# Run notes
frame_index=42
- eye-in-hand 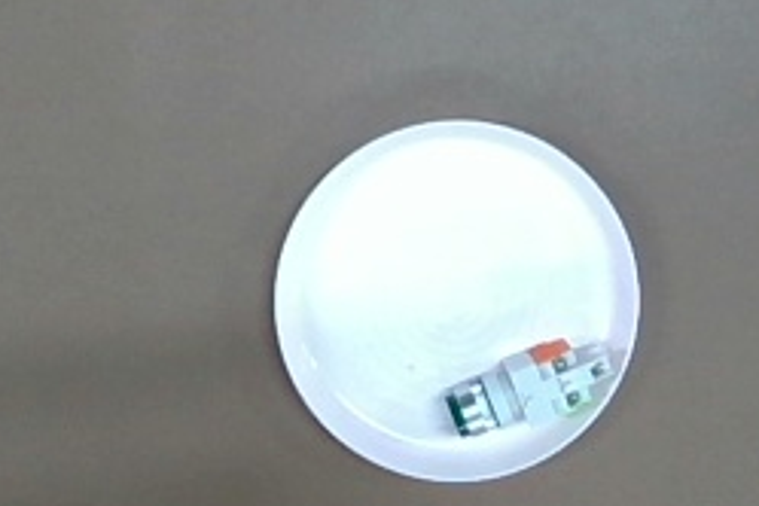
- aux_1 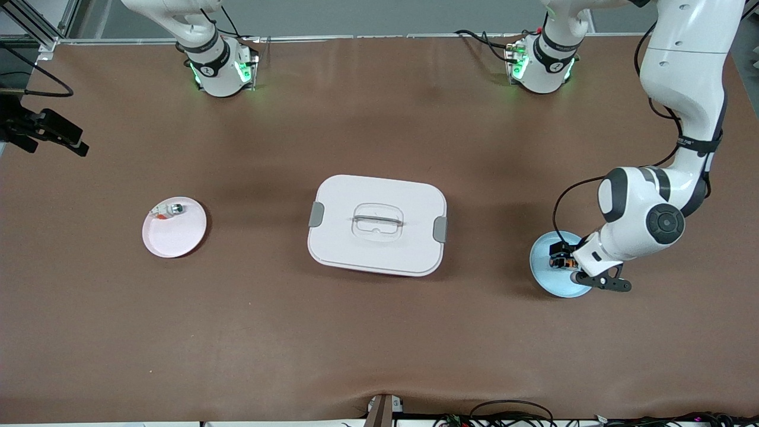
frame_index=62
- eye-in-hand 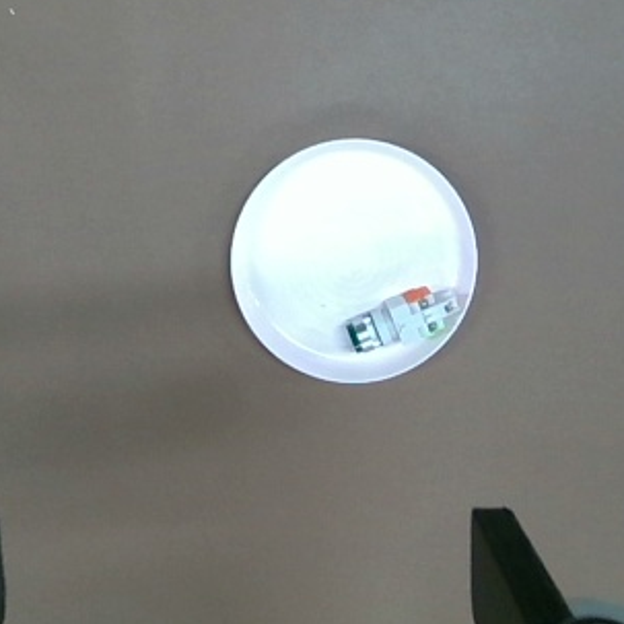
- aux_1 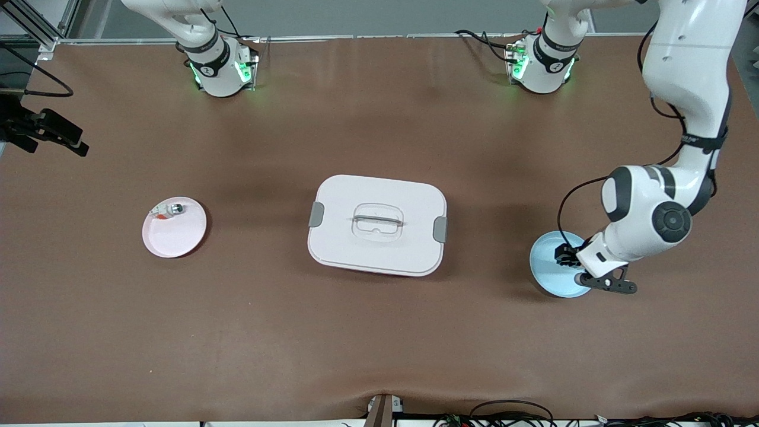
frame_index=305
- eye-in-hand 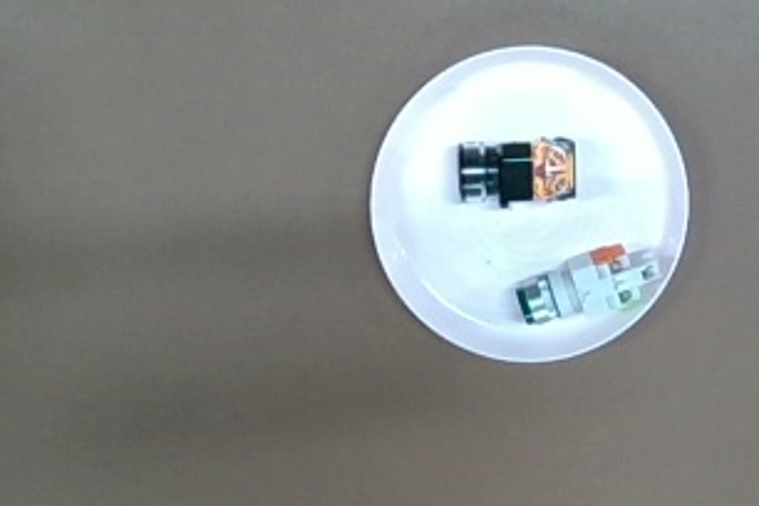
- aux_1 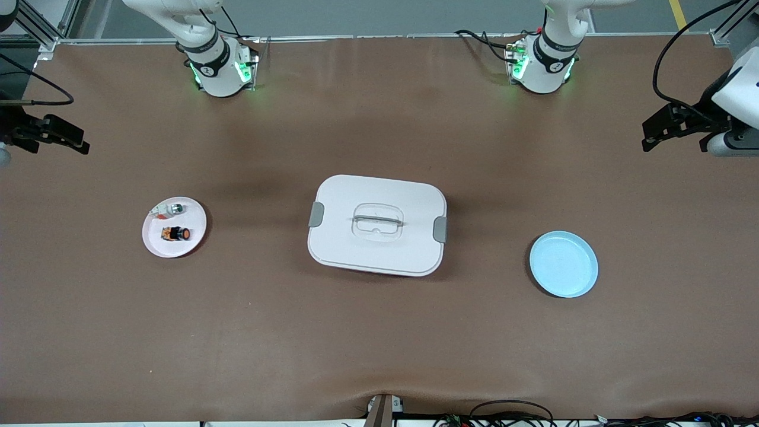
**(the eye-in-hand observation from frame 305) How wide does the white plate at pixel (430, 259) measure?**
Approximately 18.5 centimetres

